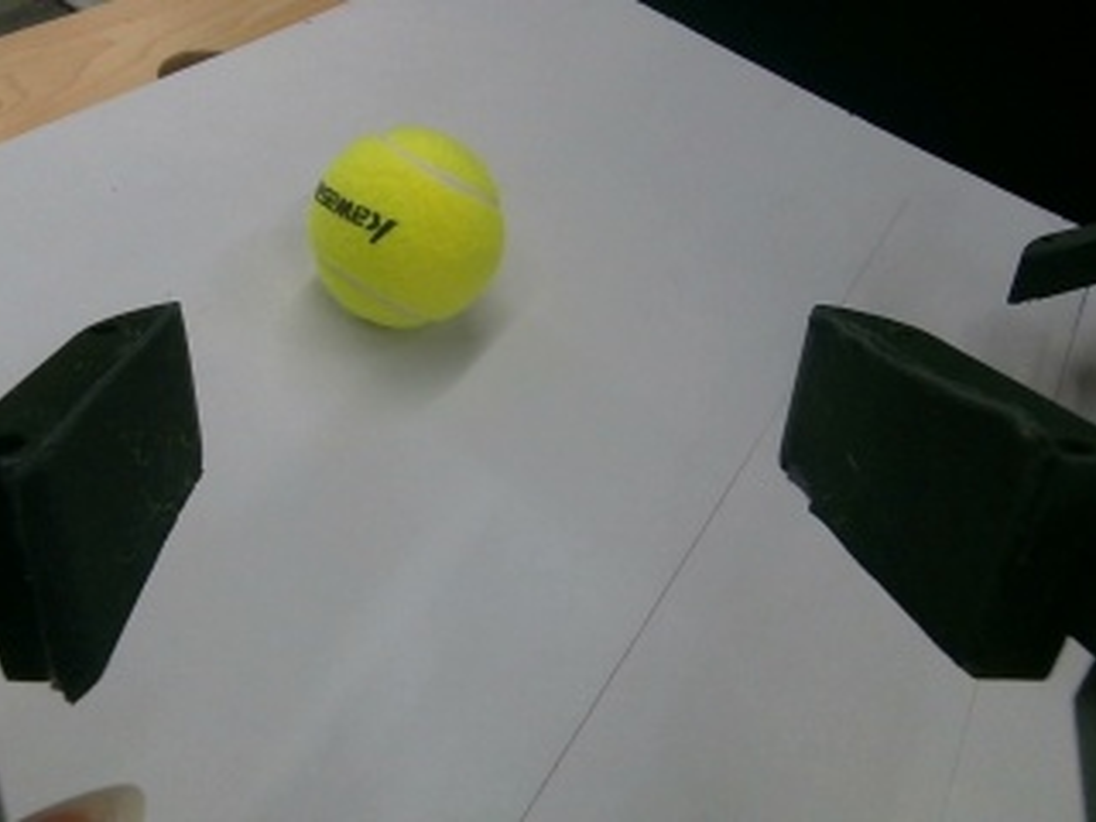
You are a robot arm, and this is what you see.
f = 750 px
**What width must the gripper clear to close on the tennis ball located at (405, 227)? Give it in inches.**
Roughly 2.3 in.

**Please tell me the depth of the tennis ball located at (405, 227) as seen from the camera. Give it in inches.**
Roughly 8.9 in.

